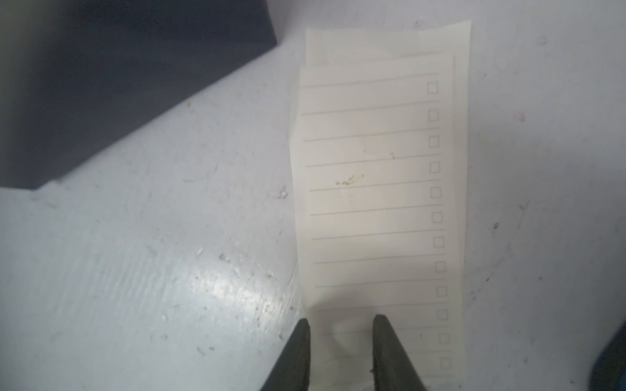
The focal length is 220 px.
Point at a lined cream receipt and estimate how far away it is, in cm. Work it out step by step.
Position in the image: (372, 141)
Edges: (296, 226), (457, 220)
Span in the image = √((457 − 296)² + (226 − 220)²) = 161 px
Real span ≈ 7.0 cm
Depth = focal length × real span / span in the image = 220 × 7.0 / 161 = 9.6 cm
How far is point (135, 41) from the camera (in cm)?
6.4
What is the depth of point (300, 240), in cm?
9.5
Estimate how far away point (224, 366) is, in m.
0.094
